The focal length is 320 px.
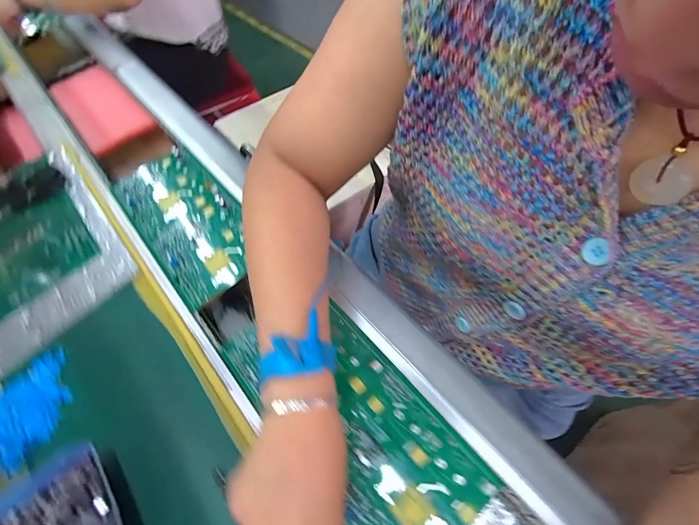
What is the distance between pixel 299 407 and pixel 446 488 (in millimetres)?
158

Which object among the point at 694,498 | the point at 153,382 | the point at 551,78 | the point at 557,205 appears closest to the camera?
the point at 551,78

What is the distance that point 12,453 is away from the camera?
0.298 metres

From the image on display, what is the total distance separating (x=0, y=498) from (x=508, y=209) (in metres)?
0.425

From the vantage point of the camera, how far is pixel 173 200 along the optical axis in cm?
44.5

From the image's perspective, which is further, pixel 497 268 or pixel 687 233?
pixel 497 268

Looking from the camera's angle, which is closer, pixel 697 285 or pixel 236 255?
pixel 697 285

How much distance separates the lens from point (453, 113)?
21.2 centimetres

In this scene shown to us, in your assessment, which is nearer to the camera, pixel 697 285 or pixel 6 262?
pixel 697 285

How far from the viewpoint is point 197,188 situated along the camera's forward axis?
1.502 feet

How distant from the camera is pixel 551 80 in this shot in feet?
0.574

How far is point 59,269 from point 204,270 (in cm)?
16.9

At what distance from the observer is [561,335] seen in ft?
0.805

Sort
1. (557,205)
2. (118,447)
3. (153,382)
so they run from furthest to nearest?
(153,382) > (118,447) > (557,205)

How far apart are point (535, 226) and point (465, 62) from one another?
11.1 centimetres

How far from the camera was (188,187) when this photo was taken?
461 millimetres

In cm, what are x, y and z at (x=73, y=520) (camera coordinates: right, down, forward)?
(-21.0, 19.6, 24.7)

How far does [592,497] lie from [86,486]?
0.394 m

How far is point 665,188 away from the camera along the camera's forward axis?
172 mm

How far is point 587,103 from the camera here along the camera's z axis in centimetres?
15.1

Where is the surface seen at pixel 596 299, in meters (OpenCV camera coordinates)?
(0.163, 0.024, 0.215)

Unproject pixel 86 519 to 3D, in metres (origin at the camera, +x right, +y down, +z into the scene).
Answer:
(-0.198, 0.193, 0.245)

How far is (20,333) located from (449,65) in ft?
1.593
